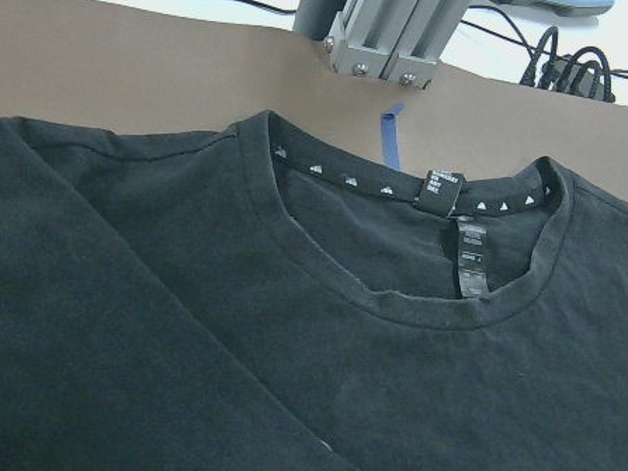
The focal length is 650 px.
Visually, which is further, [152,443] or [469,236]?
[469,236]

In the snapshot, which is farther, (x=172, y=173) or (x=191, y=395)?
(x=172, y=173)

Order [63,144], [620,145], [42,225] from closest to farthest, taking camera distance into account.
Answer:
[42,225] < [63,144] < [620,145]

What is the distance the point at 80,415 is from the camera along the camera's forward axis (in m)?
0.250

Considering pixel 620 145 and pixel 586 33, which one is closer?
pixel 620 145

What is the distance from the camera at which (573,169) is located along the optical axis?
429mm

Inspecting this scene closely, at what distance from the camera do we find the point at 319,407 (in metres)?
0.283

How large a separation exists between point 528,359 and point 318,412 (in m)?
0.117

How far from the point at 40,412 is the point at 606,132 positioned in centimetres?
40.2

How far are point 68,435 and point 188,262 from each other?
0.293 ft

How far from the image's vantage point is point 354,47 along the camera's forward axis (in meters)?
0.386

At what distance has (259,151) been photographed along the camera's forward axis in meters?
0.337

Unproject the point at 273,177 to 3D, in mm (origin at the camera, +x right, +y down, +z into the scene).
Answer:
(-21, -29, 331)

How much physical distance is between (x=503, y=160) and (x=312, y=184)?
139 mm

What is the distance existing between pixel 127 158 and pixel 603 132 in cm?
33.2

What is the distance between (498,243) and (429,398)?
0.107m

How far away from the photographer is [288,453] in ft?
0.873

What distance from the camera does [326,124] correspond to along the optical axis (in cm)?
38.1

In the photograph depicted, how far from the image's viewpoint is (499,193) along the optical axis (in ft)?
1.273

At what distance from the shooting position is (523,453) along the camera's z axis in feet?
0.982

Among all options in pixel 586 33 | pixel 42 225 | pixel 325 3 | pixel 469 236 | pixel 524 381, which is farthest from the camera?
pixel 586 33

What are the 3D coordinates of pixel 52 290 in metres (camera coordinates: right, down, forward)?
(-0.104, 0.022, 0.268)

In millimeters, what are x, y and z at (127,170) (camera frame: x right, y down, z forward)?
(-90, -31, 320)
